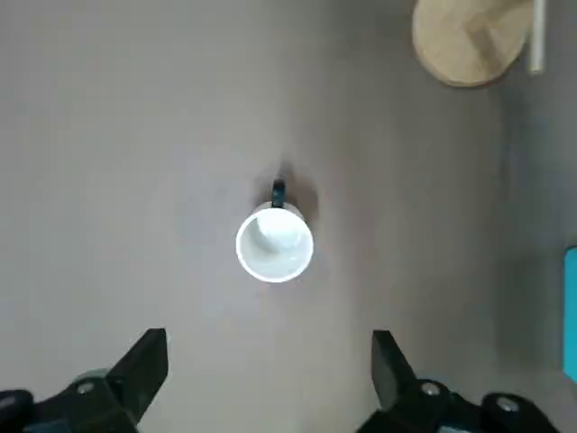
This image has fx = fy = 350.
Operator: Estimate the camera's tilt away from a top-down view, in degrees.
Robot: about 12 degrees
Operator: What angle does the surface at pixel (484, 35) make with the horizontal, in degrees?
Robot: about 1 degree
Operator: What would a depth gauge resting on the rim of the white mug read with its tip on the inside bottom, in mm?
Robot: about 77mm
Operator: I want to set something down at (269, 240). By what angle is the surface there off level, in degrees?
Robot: about 1 degree
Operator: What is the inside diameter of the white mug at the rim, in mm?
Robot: about 91mm
